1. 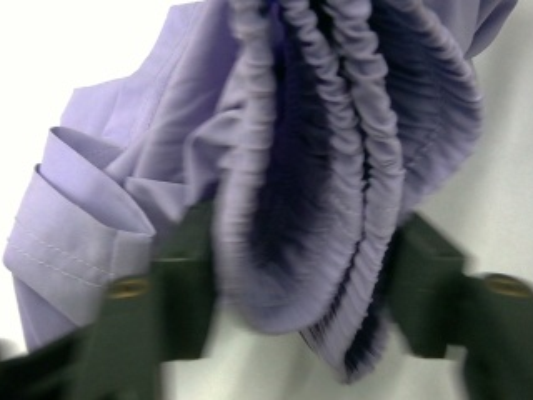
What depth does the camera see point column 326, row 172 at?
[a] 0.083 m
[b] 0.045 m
a
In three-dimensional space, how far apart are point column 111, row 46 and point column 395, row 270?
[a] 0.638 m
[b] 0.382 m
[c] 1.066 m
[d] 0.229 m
d
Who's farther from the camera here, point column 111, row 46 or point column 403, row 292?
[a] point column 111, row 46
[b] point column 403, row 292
a
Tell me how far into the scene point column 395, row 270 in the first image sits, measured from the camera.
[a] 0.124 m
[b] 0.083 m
b
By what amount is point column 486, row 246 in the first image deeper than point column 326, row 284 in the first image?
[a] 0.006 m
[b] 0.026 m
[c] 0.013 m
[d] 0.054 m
d
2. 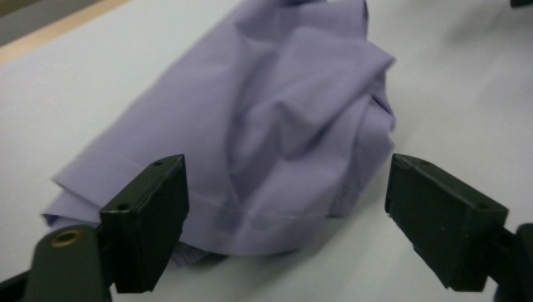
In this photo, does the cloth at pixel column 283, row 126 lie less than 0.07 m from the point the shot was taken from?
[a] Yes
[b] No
b
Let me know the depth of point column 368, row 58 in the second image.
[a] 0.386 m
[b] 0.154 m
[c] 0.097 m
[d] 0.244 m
b
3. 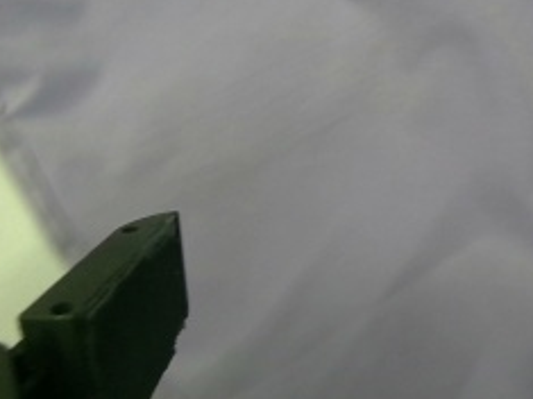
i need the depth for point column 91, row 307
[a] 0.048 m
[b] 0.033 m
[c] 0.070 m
c
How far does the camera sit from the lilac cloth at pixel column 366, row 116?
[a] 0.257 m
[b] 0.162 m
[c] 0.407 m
b
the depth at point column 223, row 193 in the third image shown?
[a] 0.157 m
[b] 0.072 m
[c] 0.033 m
a
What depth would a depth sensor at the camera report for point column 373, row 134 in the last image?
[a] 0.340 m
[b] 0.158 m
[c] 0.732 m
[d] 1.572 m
b
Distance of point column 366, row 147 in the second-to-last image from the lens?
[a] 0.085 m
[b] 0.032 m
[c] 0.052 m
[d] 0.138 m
d
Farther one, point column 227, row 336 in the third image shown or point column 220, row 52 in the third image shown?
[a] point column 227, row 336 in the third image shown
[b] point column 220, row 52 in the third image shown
b
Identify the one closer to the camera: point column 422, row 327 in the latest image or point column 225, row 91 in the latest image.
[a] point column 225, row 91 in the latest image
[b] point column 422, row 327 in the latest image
b
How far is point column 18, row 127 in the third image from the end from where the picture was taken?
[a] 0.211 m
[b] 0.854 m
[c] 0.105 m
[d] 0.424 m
a
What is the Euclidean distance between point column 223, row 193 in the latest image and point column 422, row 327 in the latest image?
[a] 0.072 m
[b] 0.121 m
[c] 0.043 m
a
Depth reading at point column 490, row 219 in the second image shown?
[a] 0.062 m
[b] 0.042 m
a
